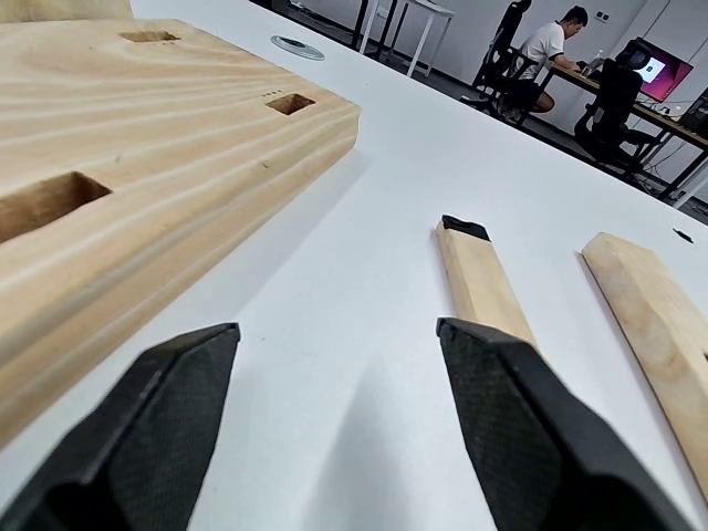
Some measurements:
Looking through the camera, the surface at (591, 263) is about 24.3 centimetres away.
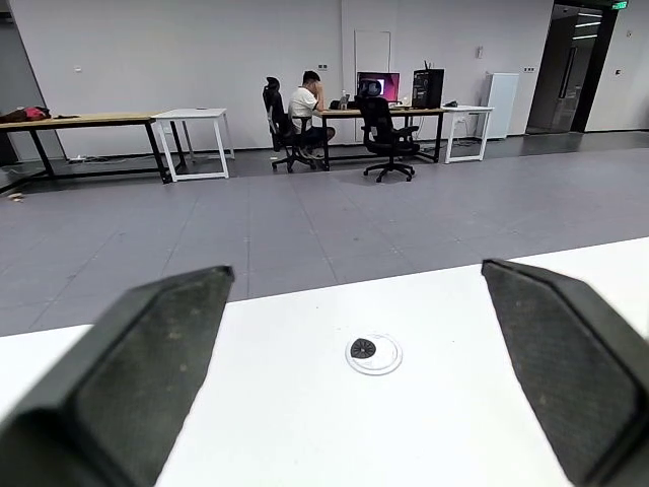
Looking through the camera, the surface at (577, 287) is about 6.7 centimetres away.
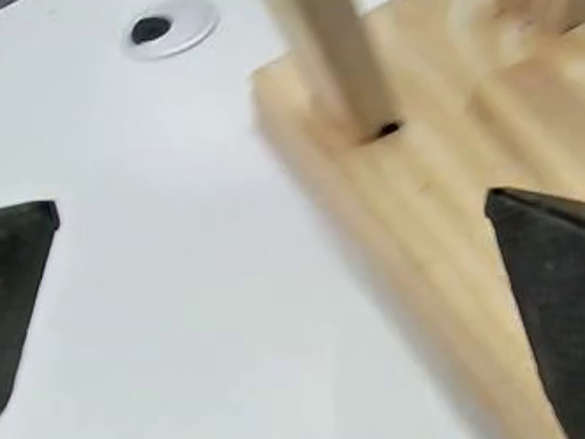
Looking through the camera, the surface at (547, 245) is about 8.5 centimetres away.
